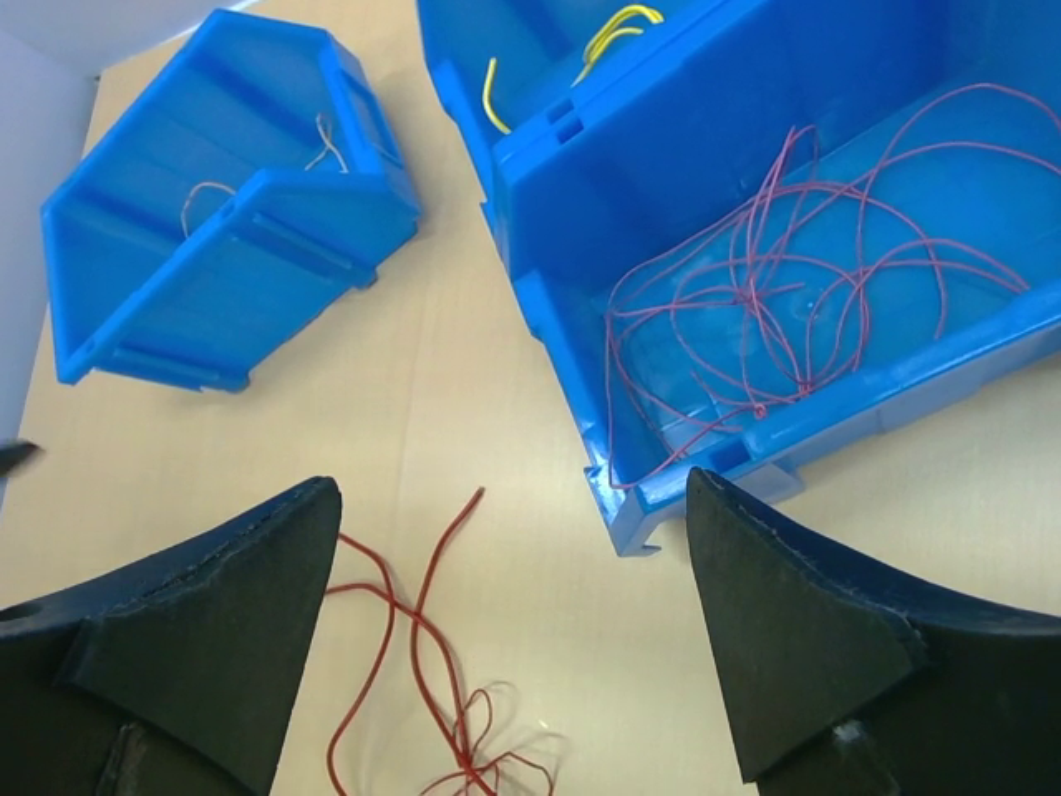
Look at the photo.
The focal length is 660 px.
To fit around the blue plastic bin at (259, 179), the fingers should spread 17.8 centimeters.
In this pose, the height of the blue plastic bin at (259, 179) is 11.2 centimeters.
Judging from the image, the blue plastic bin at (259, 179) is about 25.4 centimeters long.
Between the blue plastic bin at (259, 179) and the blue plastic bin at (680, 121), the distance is 21.8 centimeters.
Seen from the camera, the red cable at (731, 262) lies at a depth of 31.9 centimeters.
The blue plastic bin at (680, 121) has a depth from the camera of 25.7 centimeters.
